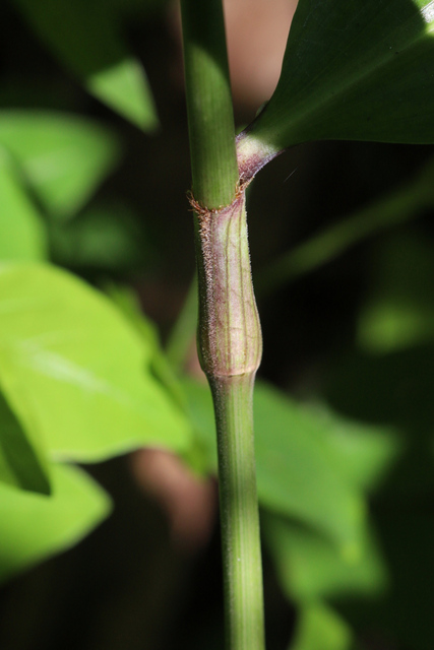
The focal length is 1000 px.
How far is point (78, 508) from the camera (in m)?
0.148
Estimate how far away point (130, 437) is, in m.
0.141
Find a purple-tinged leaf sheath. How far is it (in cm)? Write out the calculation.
Pixel: (227, 294)
Opposite edges: (221, 208), (231, 375)
Apparent size = √((231 - 221)² + (375 - 208)²) = 167 px
Real size ≈ 1.7 cm
Depth = focal length × real size / apparent size = 1000 × 1.7 / 167 = 10.2 cm
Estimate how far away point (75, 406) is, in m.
0.142
